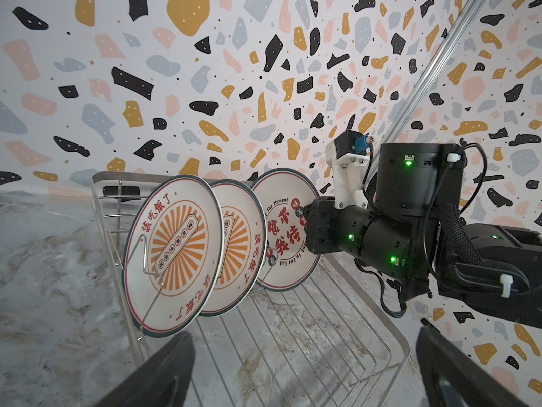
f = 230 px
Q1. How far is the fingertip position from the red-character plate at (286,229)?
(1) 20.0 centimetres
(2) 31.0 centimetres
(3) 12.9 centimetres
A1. (2)

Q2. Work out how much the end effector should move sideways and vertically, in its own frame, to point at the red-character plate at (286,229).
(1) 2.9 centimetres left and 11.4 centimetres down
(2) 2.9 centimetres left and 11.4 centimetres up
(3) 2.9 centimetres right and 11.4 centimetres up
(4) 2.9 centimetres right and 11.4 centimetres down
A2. (1)

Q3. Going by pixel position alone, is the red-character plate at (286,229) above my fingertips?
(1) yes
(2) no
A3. (1)

